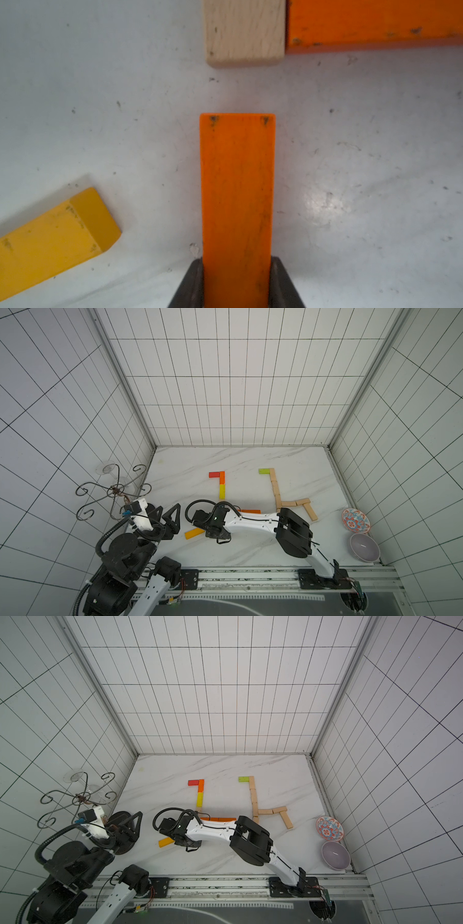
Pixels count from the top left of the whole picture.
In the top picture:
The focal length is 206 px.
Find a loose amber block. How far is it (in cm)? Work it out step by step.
Location: (37, 247)
Edge pixels: (22, 226), (51, 277)
Span in the image = sqrt((51 - 22)**2 + (277 - 226)**2) = 59 px
Real span ~ 2.8 cm
Distance from the camera = focal length * real span / span in the image = 206 * 2.8 / 59 = 9.8 cm
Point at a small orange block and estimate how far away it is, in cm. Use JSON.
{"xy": [237, 216], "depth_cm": 7.9}
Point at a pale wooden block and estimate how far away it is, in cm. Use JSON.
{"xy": [243, 16], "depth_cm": 7.0}
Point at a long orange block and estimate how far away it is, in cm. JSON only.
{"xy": [411, 4], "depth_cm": 6.6}
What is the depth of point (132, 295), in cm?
11.7
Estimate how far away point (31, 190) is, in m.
0.107
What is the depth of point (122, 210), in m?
0.106
